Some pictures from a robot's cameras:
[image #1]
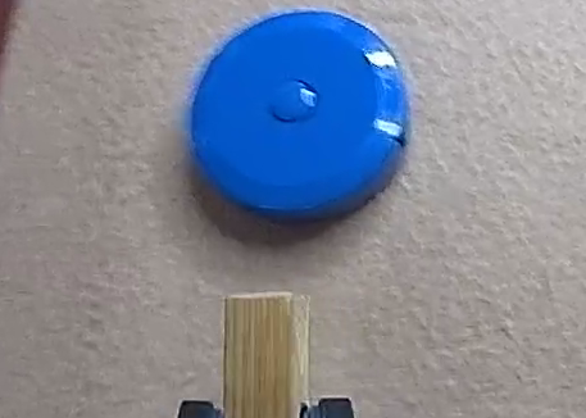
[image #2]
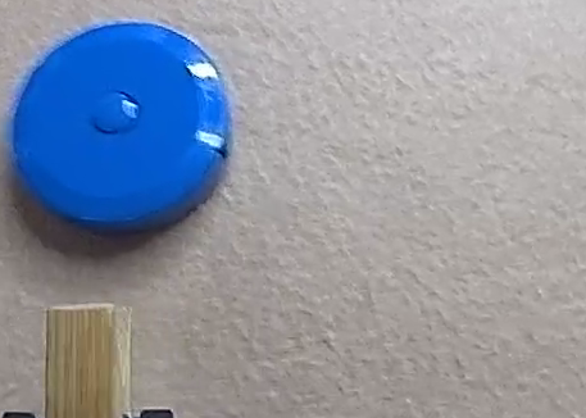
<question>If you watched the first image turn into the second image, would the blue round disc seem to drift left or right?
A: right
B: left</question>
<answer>B</answer>
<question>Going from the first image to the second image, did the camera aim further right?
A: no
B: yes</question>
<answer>B</answer>
